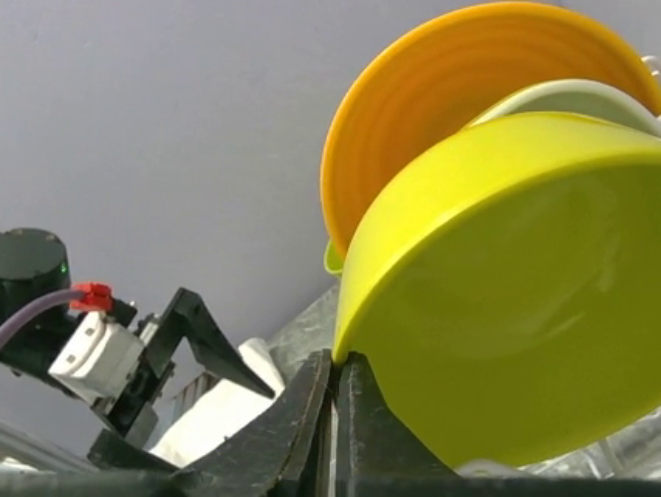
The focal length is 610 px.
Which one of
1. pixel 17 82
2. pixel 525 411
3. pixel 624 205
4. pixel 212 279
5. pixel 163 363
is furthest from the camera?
pixel 212 279

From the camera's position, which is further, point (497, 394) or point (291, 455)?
point (497, 394)

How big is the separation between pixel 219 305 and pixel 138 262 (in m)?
0.13

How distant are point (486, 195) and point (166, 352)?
1.305 feet

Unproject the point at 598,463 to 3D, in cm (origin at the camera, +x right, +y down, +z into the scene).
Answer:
(18.0, 14.4, 39.1)

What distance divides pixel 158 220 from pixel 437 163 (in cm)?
73.5

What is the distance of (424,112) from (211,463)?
0.558 feet

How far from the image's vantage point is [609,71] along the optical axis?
204mm

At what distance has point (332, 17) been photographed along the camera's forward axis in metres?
0.71

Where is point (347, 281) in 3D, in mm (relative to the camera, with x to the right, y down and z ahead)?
(4, 8, 144)

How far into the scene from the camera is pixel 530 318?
192 millimetres

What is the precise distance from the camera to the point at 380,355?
0.18 meters

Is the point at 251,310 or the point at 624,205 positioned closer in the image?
the point at 624,205

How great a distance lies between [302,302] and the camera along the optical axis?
0.91m

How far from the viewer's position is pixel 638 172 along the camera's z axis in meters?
0.15

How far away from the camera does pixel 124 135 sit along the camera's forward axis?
0.77 metres

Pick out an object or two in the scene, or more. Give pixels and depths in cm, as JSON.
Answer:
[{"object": "orange bowl", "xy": [457, 92], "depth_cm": 21.9}]

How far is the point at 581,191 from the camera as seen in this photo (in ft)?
0.55
